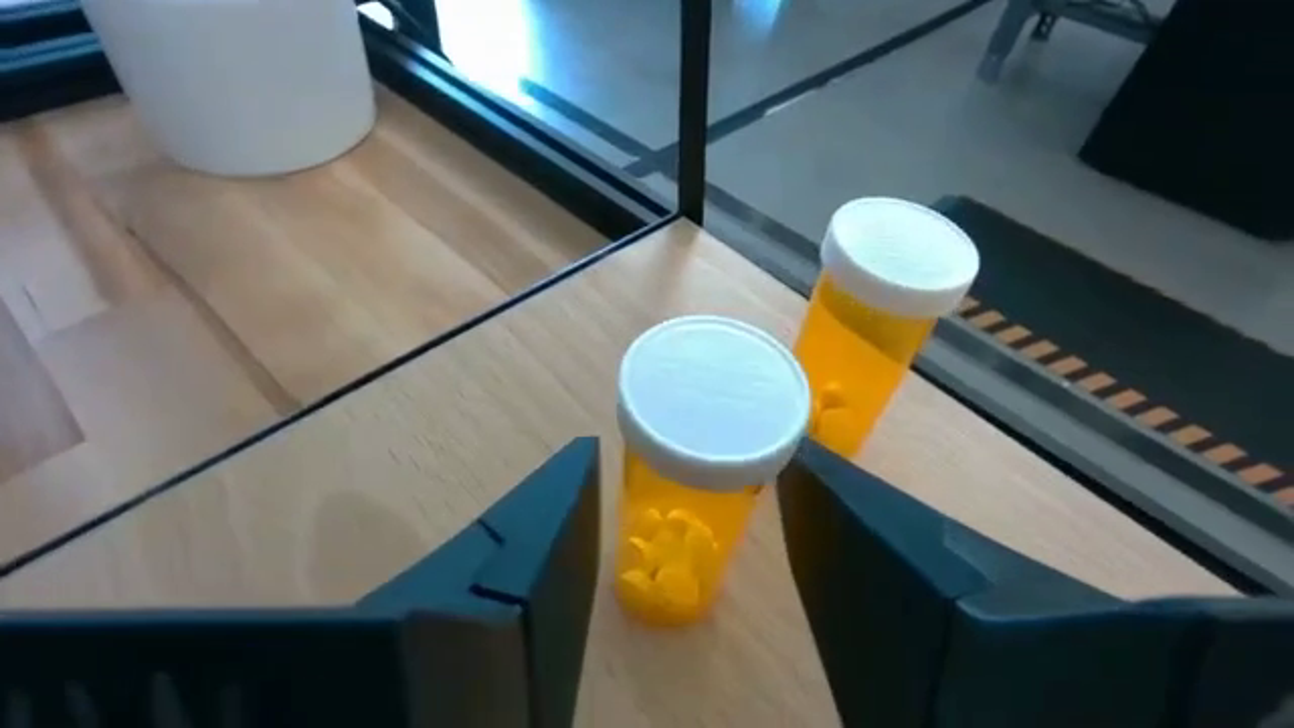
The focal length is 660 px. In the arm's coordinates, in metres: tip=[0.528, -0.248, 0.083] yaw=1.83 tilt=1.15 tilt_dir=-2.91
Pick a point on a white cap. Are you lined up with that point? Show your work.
White cap: at (688, 476)
Where the gripper would land if lowered straight down: (712, 480)
Offset right in the picture ≈ -0.007 m
Offset up in the picture ≈ -0.015 m
Picture right, in the arm's axes = (cos(yaw), sin(yaw)) = (cos(1.83), sin(1.83)) = (-0.256, 0.967)
Picture up, in the arm's axes = (-sin(yaw), cos(yaw)) = (-0.967, -0.256)
Move = offset right × picture right + offset up × picture up = -0.007 × (-0.256, 0.967) + (-0.015) × (-0.967, -0.256) = (0.016, -0.003) m
Target = tip + move = (0.528, -0.248) + (0.016, -0.003) = (0.544, -0.251) m
Distance to move = √(0.016² + (-0.003)²) = 0.016 m
Lined up (within 0.02 m)? 0.016 < 0.02, so yes
